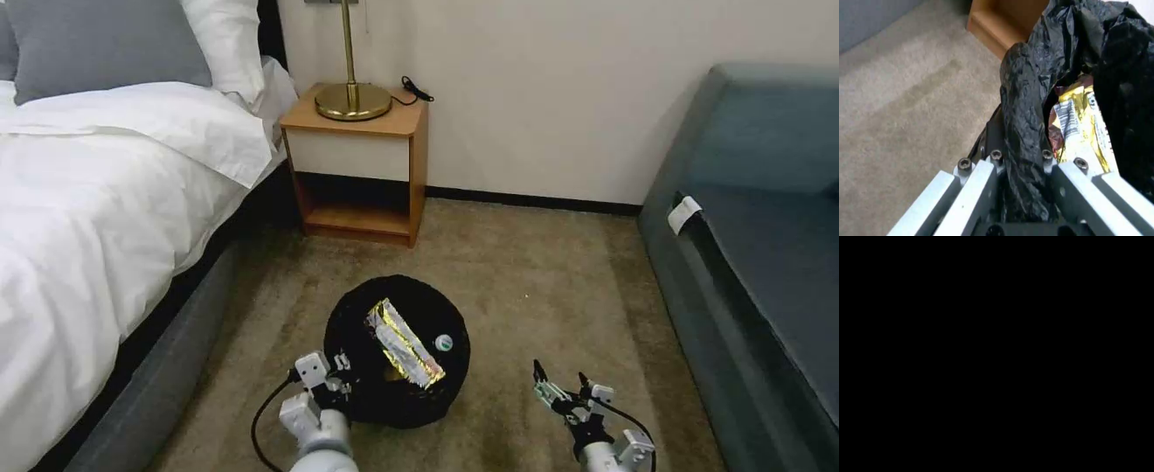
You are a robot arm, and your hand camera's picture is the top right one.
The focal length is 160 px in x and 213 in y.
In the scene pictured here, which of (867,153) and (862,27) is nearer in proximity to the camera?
(867,153)

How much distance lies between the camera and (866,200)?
0.301 meters

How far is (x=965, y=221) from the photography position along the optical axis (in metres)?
0.062

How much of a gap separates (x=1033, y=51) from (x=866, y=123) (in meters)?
0.410

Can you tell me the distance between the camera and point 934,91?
504 millimetres

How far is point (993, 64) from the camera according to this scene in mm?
736

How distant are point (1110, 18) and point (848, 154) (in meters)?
0.458

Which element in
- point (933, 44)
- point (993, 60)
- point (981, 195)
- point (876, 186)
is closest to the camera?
point (981, 195)

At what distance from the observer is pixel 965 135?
0.478m

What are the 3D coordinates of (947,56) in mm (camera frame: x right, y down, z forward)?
(-185, -175, 612)

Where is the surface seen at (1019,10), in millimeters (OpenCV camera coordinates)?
(138, -469, 933)

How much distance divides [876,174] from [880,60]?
27.1 centimetres

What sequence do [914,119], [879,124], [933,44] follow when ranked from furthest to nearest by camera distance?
[933,44]
[914,119]
[879,124]

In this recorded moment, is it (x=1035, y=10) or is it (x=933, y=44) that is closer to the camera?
(x=933, y=44)

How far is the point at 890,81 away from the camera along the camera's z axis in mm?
447

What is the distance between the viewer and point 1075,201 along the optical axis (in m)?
0.074

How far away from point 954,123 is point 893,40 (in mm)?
298

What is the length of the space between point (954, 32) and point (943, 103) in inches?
13.15

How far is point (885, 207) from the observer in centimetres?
30.9

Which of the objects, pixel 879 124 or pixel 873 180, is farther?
pixel 879 124

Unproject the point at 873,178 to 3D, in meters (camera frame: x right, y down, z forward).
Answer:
(-0.250, 0.093, 0.323)

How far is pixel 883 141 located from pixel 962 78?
30.4 centimetres

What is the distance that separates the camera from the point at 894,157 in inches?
14.13
